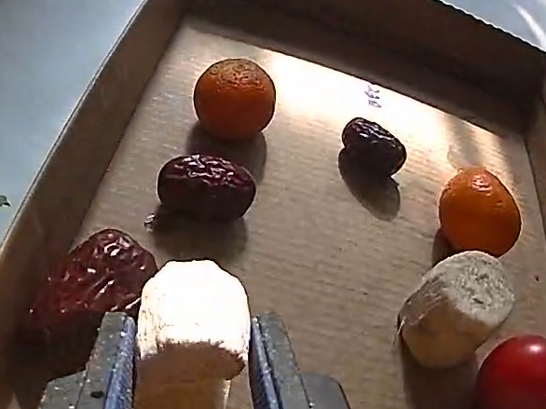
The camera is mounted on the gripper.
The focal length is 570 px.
Which half of the photo could be discarded by mistake without losing the beige chunk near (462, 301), right or left?
=> Left
If a pointer landed on the red tomato near (519, 381) when it was meant for the wrinkly dark date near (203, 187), which direction would correct it, left or right?
=> Left
If the image were mirrored left to right before planning, on which side, left or right, would the beige chunk appear?
=> Left
Suppose someone exchanges the positions of the wrinkly dark date and the red tomato near (519, 381); where would the wrinkly dark date sit relative to the red tomato near (519, 381) in the photo, right or left?
=> Right
If objects in the photo were listed from top to bottom, which of the beige chunk or the red tomato near (519, 381) would come later?
=> The red tomato
